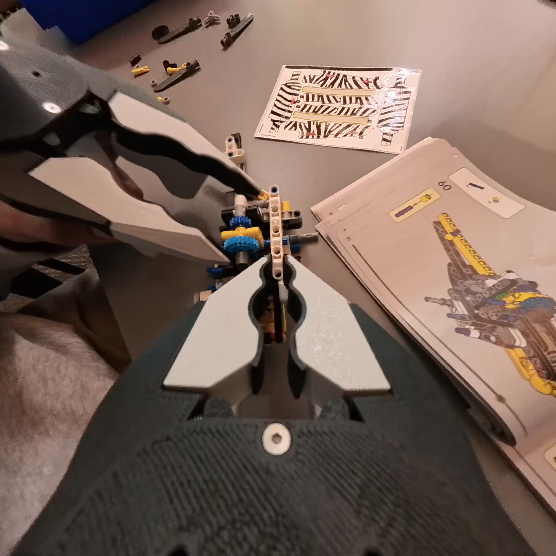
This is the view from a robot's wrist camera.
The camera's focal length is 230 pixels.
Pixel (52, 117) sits 4.7 inches from the camera.
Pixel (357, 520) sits 1.6 inches from the camera.
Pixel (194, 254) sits 5.4 inches from the camera.
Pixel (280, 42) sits 10.9 inches from the camera.
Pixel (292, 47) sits 10.7 inches from the camera.
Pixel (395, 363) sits 2.8 inches from the camera.
